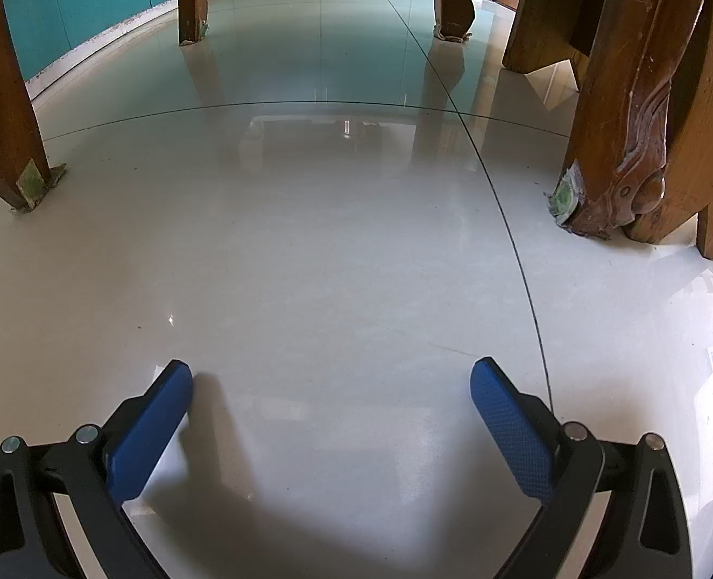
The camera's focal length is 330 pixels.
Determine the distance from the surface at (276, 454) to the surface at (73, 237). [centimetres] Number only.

17.4

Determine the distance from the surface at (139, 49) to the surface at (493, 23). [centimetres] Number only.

74.6

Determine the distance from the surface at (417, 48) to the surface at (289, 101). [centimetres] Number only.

22.4

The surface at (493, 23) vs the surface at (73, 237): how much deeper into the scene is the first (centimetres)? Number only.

37.1

